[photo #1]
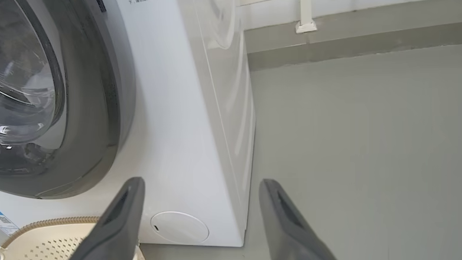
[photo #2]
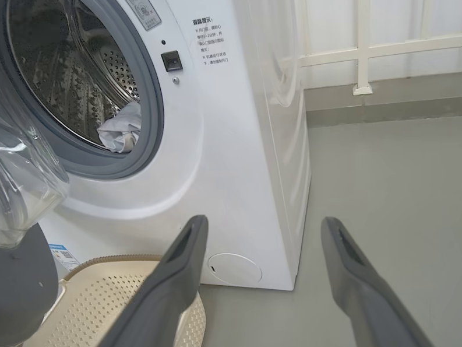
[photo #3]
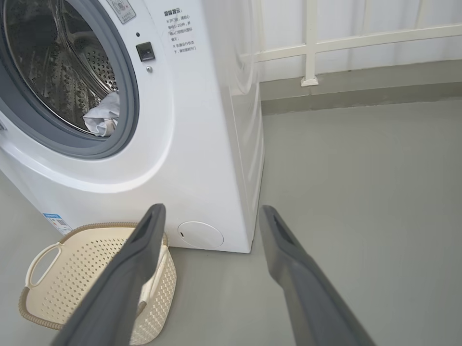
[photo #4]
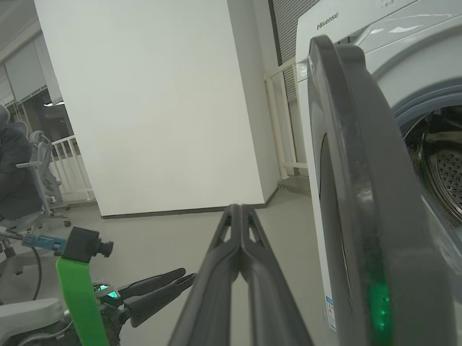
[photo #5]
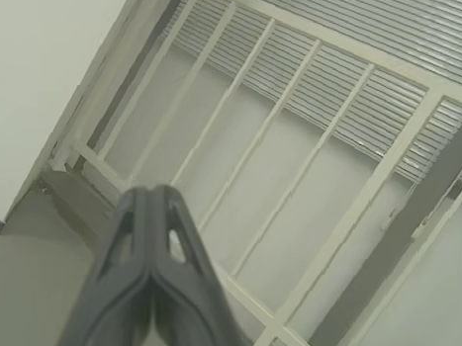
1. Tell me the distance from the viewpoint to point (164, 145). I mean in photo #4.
181.7cm.
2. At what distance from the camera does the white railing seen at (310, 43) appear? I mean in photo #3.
90.9cm.
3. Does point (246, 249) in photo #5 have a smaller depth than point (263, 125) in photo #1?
Nope.
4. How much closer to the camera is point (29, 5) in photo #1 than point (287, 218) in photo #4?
114.5cm.
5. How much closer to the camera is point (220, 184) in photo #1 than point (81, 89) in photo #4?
156.5cm.
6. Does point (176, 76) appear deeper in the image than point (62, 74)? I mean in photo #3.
Nope.
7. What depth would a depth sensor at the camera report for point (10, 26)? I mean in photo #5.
107.0cm.
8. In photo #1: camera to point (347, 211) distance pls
52.7cm.
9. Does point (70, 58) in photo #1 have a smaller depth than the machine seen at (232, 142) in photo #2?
Yep.
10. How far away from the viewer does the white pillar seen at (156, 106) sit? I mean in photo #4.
175.2cm.
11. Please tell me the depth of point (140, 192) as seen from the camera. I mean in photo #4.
203.6cm.
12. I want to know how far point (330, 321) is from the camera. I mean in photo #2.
44.8cm.
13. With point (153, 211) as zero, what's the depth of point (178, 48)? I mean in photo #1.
-16.8cm.
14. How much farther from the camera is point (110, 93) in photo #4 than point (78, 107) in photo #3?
133.5cm.
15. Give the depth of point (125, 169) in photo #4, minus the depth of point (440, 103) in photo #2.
115.6cm.
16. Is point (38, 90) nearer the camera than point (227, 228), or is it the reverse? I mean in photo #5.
Point (38, 90).
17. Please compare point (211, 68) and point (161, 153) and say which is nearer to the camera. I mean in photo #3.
Point (211, 68).
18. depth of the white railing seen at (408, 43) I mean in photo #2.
88.7cm.
